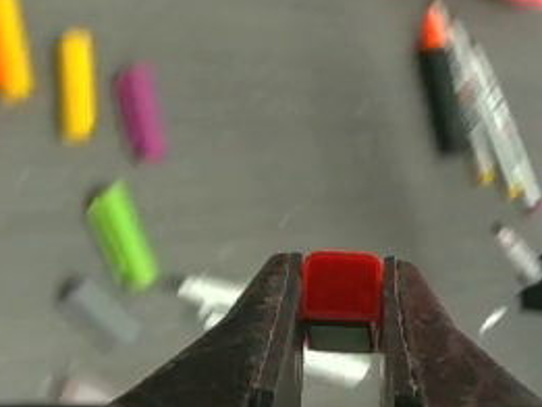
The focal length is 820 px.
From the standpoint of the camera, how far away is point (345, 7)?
19.20 inches

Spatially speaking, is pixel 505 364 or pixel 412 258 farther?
pixel 505 364

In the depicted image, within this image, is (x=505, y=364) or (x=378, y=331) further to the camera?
(x=505, y=364)

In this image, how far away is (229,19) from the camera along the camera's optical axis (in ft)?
1.363

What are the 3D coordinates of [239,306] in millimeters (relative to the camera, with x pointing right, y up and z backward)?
(-4, -15, -117)

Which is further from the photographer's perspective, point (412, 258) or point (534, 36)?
point (534, 36)

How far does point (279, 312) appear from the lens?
11.3 centimetres

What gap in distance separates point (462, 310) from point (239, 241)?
0.601 ft

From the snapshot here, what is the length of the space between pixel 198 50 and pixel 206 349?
0.310m

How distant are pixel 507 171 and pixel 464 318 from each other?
12.4 cm

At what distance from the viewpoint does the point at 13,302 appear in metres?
0.303

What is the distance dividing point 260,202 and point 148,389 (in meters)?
0.313

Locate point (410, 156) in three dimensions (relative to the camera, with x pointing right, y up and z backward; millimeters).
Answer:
(87, 29, -499)

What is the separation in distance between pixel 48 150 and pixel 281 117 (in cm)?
13.7

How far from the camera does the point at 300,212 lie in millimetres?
418

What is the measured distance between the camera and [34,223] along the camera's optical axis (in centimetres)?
31.6

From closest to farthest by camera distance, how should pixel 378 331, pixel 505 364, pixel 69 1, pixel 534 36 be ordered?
1. pixel 378 331
2. pixel 69 1
3. pixel 505 364
4. pixel 534 36

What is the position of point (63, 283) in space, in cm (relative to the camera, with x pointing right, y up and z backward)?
(-7.8, -3.0, -31.8)

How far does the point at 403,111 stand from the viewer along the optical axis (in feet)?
1.658

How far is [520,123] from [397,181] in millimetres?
183

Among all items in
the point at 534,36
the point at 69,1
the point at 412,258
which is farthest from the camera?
the point at 534,36

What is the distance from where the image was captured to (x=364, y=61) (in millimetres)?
489

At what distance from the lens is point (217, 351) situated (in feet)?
0.324
